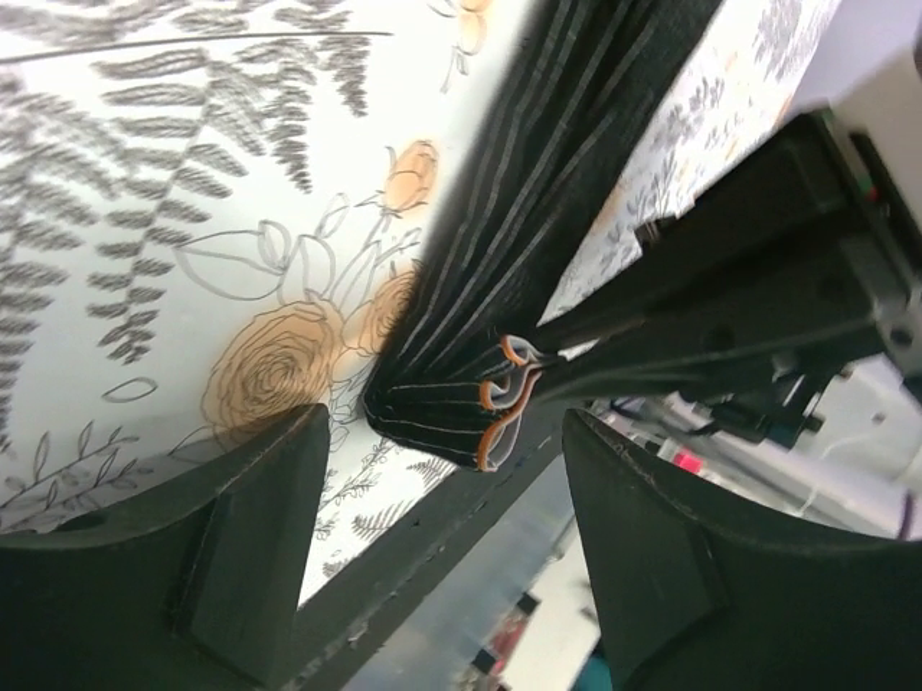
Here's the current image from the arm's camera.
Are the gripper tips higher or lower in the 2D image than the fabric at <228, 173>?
The gripper tips are lower in the 2D image.
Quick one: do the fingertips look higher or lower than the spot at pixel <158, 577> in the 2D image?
In the 2D image, the fingertips appear higher than the spot at pixel <158, 577>.
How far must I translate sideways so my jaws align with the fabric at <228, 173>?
0.036 m left, more or less.
